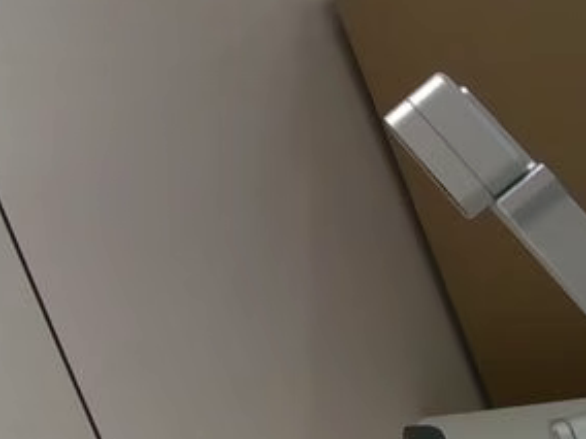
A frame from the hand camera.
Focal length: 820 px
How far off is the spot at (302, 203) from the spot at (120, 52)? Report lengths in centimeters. 26.6cm.
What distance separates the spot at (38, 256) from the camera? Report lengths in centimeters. 58.6cm.
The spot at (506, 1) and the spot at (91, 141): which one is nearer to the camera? The spot at (91, 141).
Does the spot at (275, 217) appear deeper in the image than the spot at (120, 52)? Yes.
